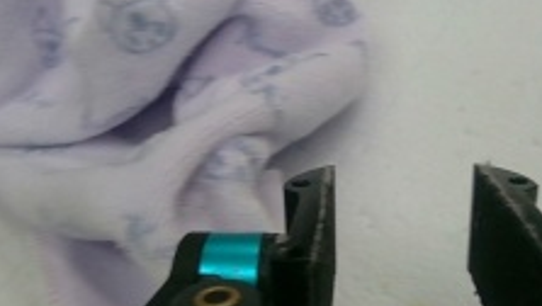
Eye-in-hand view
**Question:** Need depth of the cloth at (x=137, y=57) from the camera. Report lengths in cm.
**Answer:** About 19.2 centimetres.

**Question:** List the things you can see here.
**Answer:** Patterned fabric, black gripper jaws, whitish surface

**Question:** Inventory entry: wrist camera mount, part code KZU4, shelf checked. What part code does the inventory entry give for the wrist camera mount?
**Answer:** KZU4

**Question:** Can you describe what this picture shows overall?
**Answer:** A crumpled, pale purple fabric with a bluish printed pattern lies on a plain whitish surface. Black gripper jaws reach in from the bottom of the view, with a shiny teal part beside one of them. The fabric is on the left, and the surface on the right is bare apart from a jaw.

